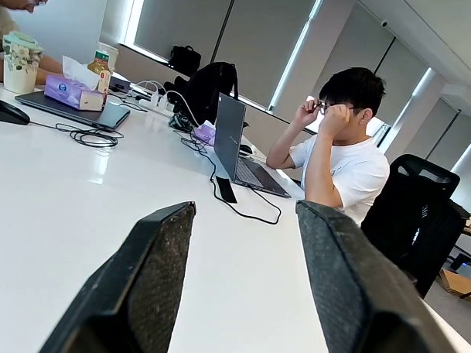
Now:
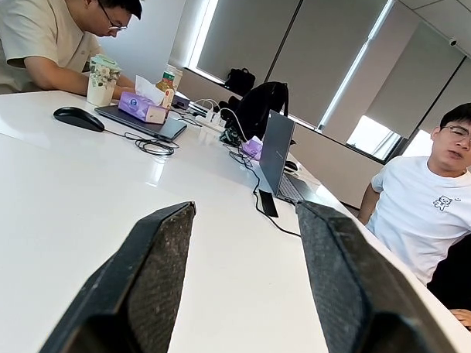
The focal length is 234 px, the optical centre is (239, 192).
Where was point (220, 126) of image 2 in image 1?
[168, 110]
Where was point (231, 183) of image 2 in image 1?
[186, 171]
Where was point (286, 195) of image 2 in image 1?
[243, 180]
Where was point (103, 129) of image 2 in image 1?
[28, 121]
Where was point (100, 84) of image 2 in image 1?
[18, 68]
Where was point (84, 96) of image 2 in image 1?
[0, 82]
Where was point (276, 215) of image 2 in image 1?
[235, 201]
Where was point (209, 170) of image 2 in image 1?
[161, 160]
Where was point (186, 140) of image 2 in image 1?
[130, 128]
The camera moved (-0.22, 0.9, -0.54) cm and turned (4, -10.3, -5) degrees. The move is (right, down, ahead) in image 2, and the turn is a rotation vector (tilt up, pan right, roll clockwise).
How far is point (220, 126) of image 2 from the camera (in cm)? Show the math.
Match in image 1: (168, 110)
Lens distortion: small
Without the rotation = (168, 110) rotated by (-4, 10.3, 5) degrees = (219, 127)
Disparity in x = 219 - 220 = -1 px, too small to triangulate
Depth: about 130.0 cm
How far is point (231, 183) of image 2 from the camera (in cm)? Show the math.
Match in image 1: (186, 171)
Lens distortion: small
Without the rotation = (186, 171) rotated by (-4, 10.3, 5) degrees = (230, 185)
Disparity in y = 185 - 183 = 2 px, too small to triangulate
Depth: about 69.1 cm
